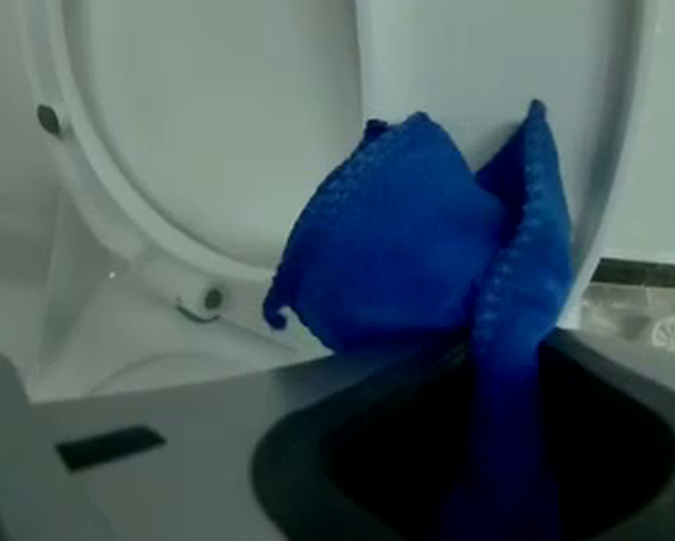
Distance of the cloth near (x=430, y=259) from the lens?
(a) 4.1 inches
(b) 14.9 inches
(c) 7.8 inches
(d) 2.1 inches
a
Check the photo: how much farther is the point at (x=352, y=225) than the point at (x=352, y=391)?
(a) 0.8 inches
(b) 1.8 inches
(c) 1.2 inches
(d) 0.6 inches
c
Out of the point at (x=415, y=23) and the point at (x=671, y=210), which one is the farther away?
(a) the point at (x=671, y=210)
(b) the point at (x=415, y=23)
a
